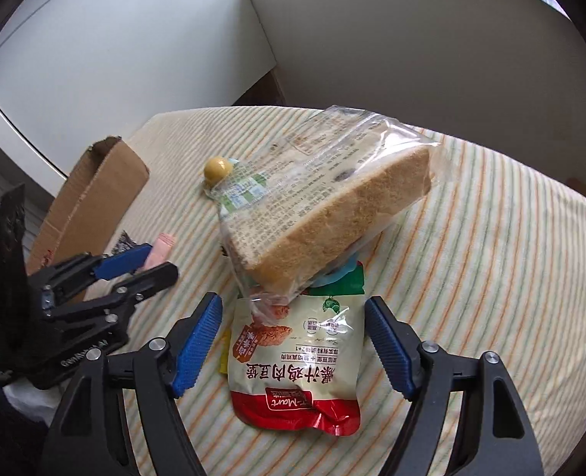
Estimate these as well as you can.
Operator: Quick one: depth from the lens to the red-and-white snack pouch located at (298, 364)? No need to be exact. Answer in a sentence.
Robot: Relative to the camera, the red-and-white snack pouch located at (298, 364) sits at a depth of 4 inches.
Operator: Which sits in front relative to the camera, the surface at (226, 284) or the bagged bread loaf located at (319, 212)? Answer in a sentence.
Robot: Of the surface at (226, 284) and the bagged bread loaf located at (319, 212), the shallower in depth is the bagged bread loaf located at (319, 212).
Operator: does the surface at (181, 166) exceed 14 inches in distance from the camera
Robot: No.
